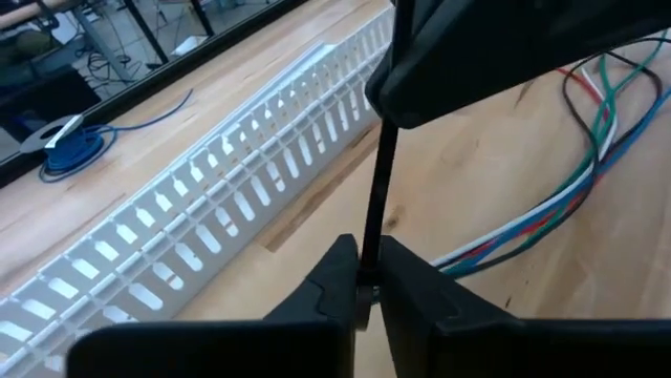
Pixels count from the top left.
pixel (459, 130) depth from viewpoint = 24.4 cm.
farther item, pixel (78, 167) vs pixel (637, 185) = Pixel (78, 167).
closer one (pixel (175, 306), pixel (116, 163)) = Pixel (175, 306).
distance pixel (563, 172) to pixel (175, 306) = 23.5 cm.
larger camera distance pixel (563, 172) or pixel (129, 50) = Pixel (129, 50).
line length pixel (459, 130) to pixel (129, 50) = 318.1 cm.
